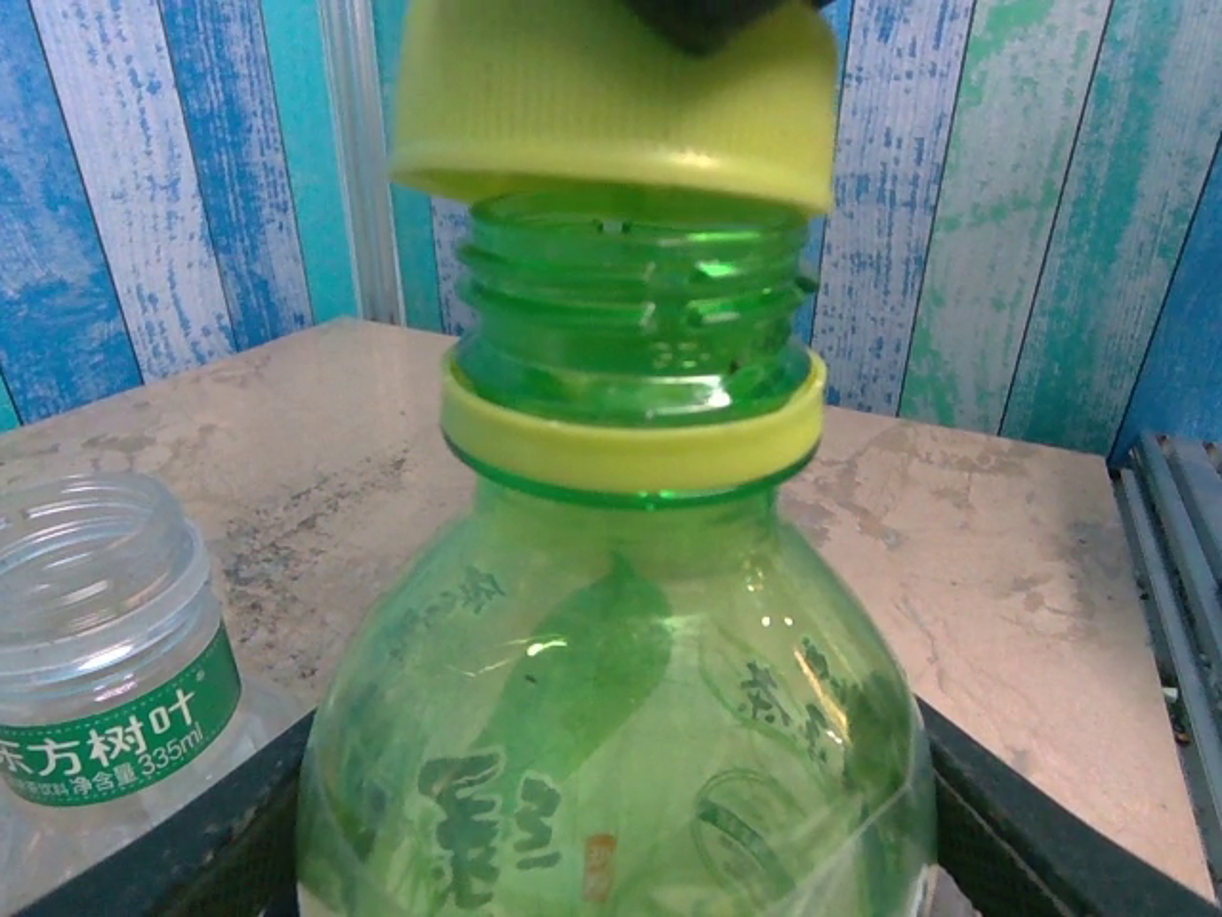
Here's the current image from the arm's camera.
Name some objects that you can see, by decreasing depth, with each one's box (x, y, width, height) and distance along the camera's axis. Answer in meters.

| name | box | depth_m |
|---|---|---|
| clear plastic bottle | [0, 474, 298, 439] | 0.121 |
| green plastic bottle | [298, 187, 636, 730] | 0.059 |

